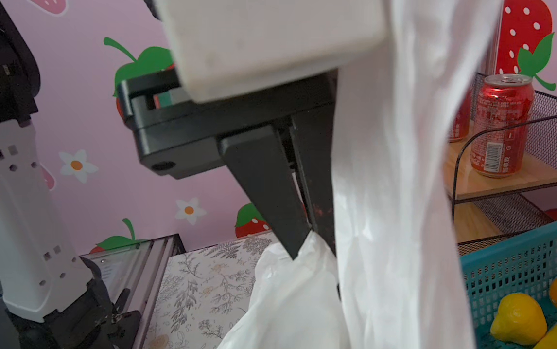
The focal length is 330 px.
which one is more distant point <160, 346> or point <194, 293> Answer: Point <194, 293> lies farther out.
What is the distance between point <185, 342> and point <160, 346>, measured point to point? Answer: Somewhere around 3.7 cm.
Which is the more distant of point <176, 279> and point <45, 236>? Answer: It would be point <176, 279>.
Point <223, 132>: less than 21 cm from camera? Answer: Yes.
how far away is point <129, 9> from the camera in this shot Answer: 60.8 cm or so.
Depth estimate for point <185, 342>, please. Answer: It's 50.0 cm away.
